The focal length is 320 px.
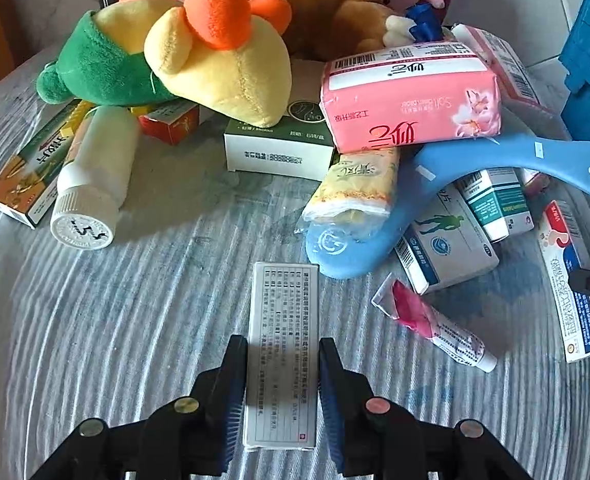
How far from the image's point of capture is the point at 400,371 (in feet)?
0.508

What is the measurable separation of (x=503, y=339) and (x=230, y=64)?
231 millimetres

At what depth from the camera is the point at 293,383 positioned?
0.325ft

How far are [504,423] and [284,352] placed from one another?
0.155 meters

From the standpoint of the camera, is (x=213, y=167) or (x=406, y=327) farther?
(x=213, y=167)

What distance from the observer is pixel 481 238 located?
0.190m

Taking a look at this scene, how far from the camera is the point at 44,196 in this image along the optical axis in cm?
18.3

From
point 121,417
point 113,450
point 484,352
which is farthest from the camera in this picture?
point 484,352

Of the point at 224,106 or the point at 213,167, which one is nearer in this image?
the point at 224,106

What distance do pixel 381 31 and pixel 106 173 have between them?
23.1 centimetres

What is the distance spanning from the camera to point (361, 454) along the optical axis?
6.0 centimetres

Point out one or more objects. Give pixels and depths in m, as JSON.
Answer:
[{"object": "white box", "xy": [283, 355], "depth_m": 0.104}]

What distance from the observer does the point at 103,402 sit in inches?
5.06

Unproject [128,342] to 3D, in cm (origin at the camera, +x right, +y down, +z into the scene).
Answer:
(-9.2, 5.5, 15.0)

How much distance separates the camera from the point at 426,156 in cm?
18.5

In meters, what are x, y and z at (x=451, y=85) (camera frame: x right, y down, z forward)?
(0.087, -0.086, 0.144)

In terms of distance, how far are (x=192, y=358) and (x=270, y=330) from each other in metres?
0.068

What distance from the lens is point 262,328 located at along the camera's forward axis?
0.108 meters
